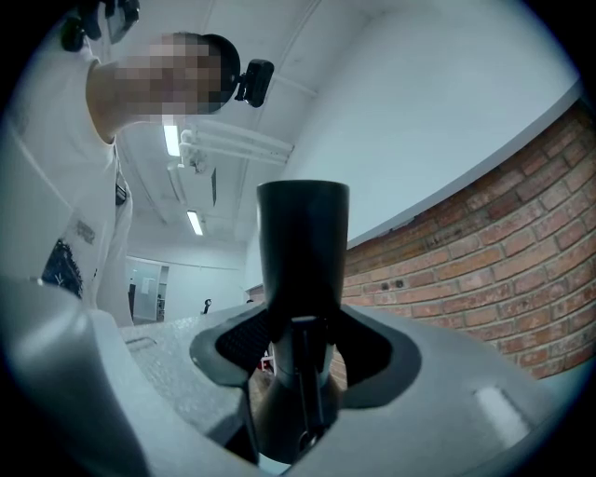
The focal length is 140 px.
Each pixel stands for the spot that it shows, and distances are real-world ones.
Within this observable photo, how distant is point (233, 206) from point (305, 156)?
2595 millimetres

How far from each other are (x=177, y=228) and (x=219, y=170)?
3.137 meters

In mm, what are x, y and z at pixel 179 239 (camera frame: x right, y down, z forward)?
(-3867, 121, 3669)

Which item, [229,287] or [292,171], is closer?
[292,171]

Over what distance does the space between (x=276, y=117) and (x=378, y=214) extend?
1758mm

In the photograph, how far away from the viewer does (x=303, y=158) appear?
120.9 cm

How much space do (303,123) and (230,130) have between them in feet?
2.673

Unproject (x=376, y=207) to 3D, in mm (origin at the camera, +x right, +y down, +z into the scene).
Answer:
(294, -112, 501)

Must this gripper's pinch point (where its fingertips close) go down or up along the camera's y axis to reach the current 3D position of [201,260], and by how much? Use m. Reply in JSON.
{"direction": "down", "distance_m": 0.696}

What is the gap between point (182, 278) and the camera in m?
3.341

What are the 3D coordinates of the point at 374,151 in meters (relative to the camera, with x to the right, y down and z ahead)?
(0.322, -0.368, 0.517)

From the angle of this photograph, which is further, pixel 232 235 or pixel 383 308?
pixel 232 235

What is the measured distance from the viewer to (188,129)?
1071mm

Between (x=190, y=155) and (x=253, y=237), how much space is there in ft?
7.297

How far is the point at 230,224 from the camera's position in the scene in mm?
3814

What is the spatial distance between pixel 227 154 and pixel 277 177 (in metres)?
0.758

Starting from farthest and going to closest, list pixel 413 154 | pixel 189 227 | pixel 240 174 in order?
pixel 189 227 → pixel 240 174 → pixel 413 154

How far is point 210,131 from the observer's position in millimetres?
1236

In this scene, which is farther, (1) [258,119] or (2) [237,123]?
(2) [237,123]

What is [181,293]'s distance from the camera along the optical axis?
10.392 feet

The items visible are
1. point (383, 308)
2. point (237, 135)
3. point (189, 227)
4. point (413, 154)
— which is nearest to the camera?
point (413, 154)

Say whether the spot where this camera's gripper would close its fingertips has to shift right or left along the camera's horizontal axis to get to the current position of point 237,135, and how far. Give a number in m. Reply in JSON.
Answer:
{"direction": "left", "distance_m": 0.731}

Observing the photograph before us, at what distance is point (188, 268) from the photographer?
352.6 cm

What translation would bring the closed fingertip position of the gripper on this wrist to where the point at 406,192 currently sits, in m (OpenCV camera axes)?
(0.358, -0.199, 0.287)

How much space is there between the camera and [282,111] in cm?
134.8

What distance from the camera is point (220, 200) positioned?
290.7cm

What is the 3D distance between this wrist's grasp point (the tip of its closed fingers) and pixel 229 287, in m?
4.572
